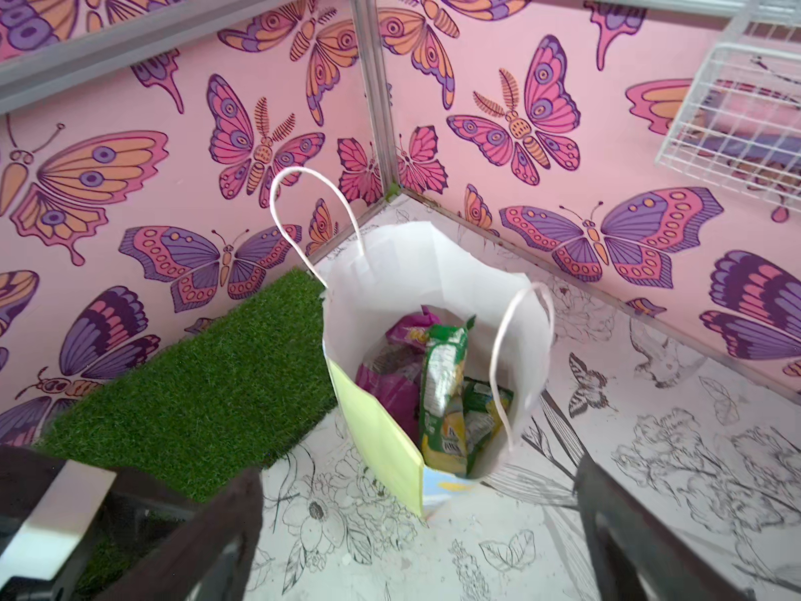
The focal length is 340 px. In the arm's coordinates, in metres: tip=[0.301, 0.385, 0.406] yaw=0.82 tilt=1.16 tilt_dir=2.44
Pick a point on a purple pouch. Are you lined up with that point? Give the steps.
Purple pouch: at (388, 372)
Where the gripper would land if lowered vertically: (449, 564)
Offset right in the image ≈ -0.057 m
Offset up in the image ≈ 0.163 m
Image right, in the arm's axes = (cos(yaw), sin(yaw)) = (cos(0.82), sin(0.82)) = (0.682, 0.731)
Image up, in the arm's axes = (-sin(yaw), cos(yaw)) = (-0.731, 0.682)
Move = offset right × image right + offset up × image up = -0.057 × (0.682, 0.731) + 0.163 × (-0.731, 0.682) = (-0.158, 0.069) m
Goal = tip + move = (0.301, 0.385) + (-0.158, 0.069) = (0.143, 0.454) m
Distance to move = √((-0.158)² + 0.069²) = 0.172 m
Lined up (within 0.02 m)? 0.172 ≥ 0.02, so no
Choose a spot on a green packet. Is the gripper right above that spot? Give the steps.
Green packet: at (442, 382)
Where the gripper would land if lowered vertically: (449, 564)
Offset right in the image ≈ 0.006 m (as if seen from straight overhead; perspective puts the point's pixel left of the landing spot)
Offset up in the image ≈ 0.106 m
Image right, in the arm's axes = (cos(yaw), sin(yaw)) = (cos(0.82), sin(0.82)) = (0.682, 0.731)
Image up, in the arm's axes = (-sin(yaw), cos(yaw)) = (-0.731, 0.682)
Move = offset right × image right + offset up × image up = 0.006 × (0.682, 0.731) + 0.106 × (-0.731, 0.682) = (-0.073, 0.077) m
Goal = tip + move = (0.301, 0.385) + (-0.073, 0.077) = (0.228, 0.462) m
Distance to move = √((-0.073)² + 0.077²) = 0.106 m
Lined up (within 0.02 m)? 0.106 ≥ 0.02, so no
